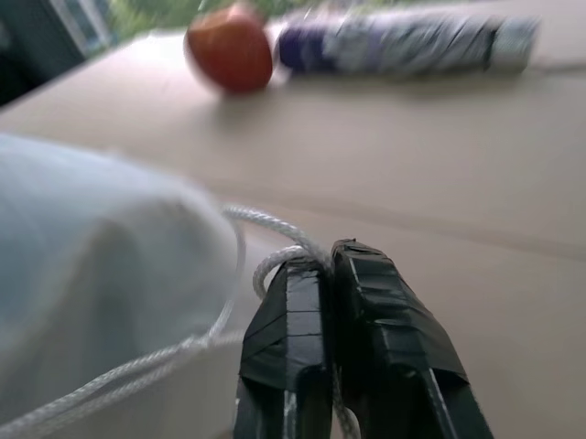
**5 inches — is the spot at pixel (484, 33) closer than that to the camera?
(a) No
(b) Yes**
a

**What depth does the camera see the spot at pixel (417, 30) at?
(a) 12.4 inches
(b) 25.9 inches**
a

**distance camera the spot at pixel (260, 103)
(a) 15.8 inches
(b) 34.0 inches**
a

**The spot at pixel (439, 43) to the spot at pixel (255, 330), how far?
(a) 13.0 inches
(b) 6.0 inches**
a

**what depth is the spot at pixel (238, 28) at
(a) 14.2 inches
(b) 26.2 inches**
a

